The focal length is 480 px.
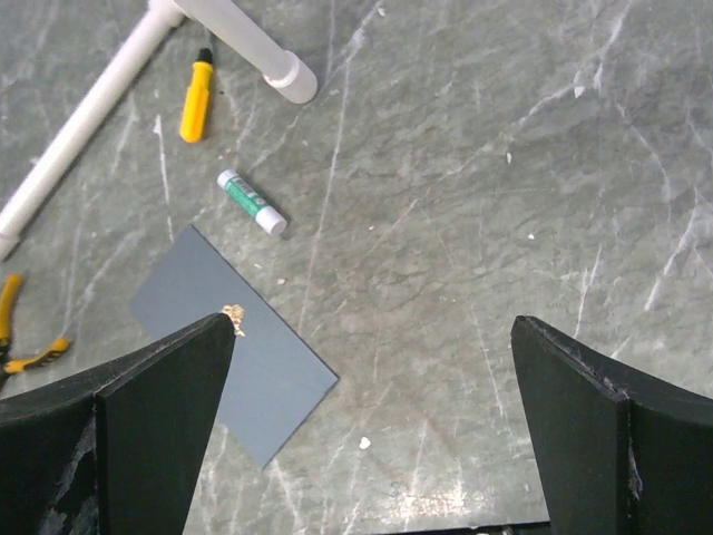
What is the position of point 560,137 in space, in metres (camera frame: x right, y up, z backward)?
(0.163, 0.104, -0.374)

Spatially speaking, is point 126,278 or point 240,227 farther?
point 126,278

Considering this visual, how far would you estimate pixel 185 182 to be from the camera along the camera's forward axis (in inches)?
19.86

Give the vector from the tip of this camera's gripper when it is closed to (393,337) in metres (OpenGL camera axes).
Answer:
(0.027, -0.040, -0.257)

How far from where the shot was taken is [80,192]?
0.56m

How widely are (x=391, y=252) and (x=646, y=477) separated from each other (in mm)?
349

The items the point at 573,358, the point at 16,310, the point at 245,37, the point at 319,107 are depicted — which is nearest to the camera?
the point at 573,358

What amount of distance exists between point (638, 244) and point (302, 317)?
0.925 feet

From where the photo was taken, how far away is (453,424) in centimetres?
38.0

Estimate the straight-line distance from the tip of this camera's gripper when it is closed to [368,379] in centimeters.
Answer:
27.2

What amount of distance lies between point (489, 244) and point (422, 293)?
0.223 ft

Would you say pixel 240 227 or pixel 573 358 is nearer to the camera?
pixel 573 358

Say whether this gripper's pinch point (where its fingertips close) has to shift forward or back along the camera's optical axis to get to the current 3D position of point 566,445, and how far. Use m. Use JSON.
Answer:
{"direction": "back", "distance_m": 0.047}

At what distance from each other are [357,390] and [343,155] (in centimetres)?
20.9

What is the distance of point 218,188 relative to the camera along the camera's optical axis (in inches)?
19.25

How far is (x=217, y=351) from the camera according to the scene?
143 mm

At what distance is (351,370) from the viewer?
1.366 feet

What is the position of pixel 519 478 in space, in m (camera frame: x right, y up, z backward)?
(0.124, -0.160, -0.358)

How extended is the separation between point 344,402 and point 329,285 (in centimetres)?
10.2

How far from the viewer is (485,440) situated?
0.37 meters

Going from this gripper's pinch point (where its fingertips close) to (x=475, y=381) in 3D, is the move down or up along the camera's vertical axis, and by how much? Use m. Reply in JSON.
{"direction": "down", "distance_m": 0.072}

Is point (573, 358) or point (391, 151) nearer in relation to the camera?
point (573, 358)

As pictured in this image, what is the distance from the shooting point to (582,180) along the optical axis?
0.36 meters

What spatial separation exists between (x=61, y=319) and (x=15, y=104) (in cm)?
28.1

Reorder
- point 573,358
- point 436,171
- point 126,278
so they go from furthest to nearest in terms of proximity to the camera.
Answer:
point 126,278
point 436,171
point 573,358

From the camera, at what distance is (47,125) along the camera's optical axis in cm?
58.9

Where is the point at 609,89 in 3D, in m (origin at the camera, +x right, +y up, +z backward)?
(0.199, 0.140, -0.364)
